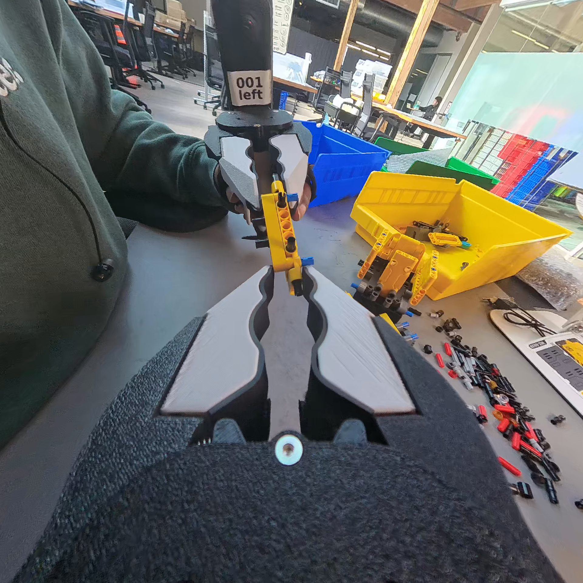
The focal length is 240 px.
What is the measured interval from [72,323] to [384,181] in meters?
0.447

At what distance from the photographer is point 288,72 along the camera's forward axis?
7.628 ft

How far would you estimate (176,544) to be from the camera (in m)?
0.040

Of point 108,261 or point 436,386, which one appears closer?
point 436,386

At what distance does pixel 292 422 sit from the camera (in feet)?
0.607

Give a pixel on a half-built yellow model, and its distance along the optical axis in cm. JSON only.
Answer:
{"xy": [397, 268], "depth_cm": 25.9}

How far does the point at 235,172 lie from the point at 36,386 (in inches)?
7.45

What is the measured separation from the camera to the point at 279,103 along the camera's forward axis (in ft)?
8.076

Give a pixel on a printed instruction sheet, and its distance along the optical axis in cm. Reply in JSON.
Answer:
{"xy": [555, 356], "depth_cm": 30.4}

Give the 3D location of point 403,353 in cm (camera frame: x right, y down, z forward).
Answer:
(3.6, 2.0, 7.9)

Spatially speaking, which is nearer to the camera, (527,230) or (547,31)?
(527,230)

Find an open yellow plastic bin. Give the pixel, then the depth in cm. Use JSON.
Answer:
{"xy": [492, 202], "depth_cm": 48.4}

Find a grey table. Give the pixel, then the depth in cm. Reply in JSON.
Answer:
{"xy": [176, 284], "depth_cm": 25.9}

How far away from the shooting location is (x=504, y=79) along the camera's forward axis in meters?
3.947

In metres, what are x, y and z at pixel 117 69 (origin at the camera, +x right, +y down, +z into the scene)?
(-2.240, -2.848, 3.141)

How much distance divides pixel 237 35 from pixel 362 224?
28.6 centimetres

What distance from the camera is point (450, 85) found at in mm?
4928

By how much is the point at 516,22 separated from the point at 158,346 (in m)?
6.811

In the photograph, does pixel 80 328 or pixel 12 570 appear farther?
pixel 80 328

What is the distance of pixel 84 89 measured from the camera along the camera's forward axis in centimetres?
26.6

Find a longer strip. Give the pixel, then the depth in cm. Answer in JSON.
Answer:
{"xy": [284, 233], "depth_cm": 14.6}

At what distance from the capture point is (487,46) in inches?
170.31
